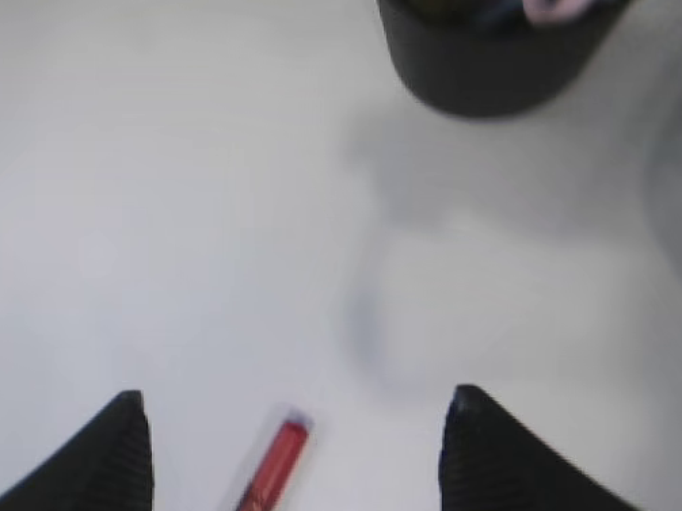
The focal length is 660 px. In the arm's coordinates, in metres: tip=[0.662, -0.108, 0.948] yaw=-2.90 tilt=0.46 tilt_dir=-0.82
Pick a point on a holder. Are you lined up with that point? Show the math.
Holder: at (486, 64)
Going straight down, the gripper lands at: (373, 320)
Gap right in the picture ≈ 0.039 m
Gap up in the picture ≈ 0.077 m
Picture right, in the arm's axes = (cos(yaw), sin(yaw)) = (cos(-2.90), sin(-2.90)) = (-0.971, -0.239)
Picture up, in the arm's axes = (-sin(yaw), cos(yaw)) = (0.239, -0.971)
Move = gap right × picture right + gap up × picture up = 0.039 × (-0.971, -0.239) + 0.077 × (0.239, -0.971) = (-0.019, -0.084) m
Target = tip + move = (0.662, -0.108) + (-0.019, -0.084) = (0.643, -0.192) m
Distance to move = √((-0.019)² + (-0.084)²) = 0.086 m
Lined up (within 0.02 m)? 0.086 ≥ 0.02, so no
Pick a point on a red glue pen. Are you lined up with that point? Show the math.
Red glue pen: at (248, 510)
Going straight down, the gripper lands at: (373, 320)
Gap right in the picture ≈ -0.049 m
Gap up in the picture ≈ -0.078 m
Picture right, in the arm's axes = (cos(yaw), sin(yaw)) = (cos(-2.90), sin(-2.90)) = (-0.971, -0.239)
Picture up, in the arm's axes = (-sin(yaw), cos(yaw)) = (0.239, -0.971)
Move = gap right × picture right + gap up × picture up = -0.049 × (-0.971, -0.239) + (-0.078) × (0.239, -0.971) = (0.029, 0.087) m
Target = tip + move = (0.662, -0.108) + (0.029, 0.087) = (0.691, -0.021) m
Distance to move = √(0.029² + 0.087²) = 0.092 m
Lined up (within 0.02 m)? 0.092 ≥ 0.02, so no
